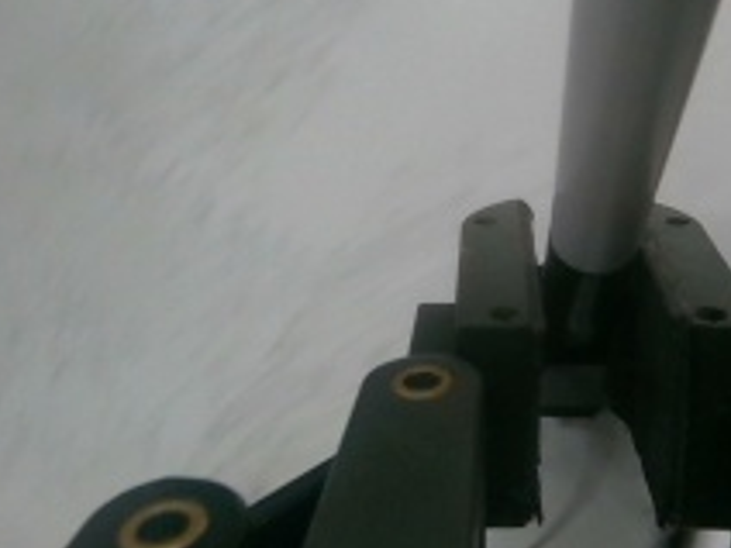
nearer of point 298,180 and point 536,177 ... point 536,177
point 415,467 depth (inches) ... 2.4
point 660,122 depth estimate (inches) ... 2.5
point 15,215 vs point 474,305 closest ... point 474,305
